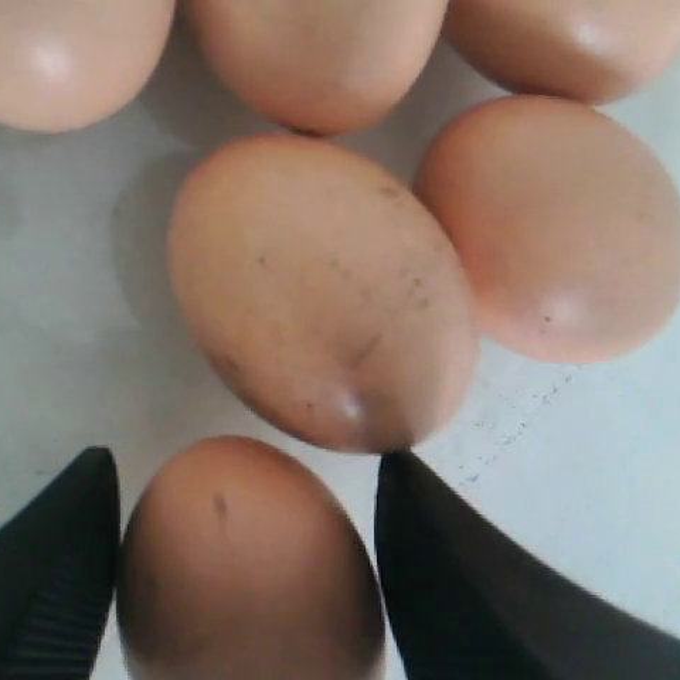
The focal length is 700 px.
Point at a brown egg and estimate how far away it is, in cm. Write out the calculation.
Pixel: (558, 208)
Edge pixels: (502, 99), (624, 352)
Span in the image = √((624 - 502)² + (352 - 99)²) = 281 px
Actual span ≈ 4.8 cm
Depth = focal length × actual span / span in the image = 700 × 4.8 / 281 = 12.0 cm
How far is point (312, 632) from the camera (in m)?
0.091
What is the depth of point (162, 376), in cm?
13.5
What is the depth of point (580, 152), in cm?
11.4
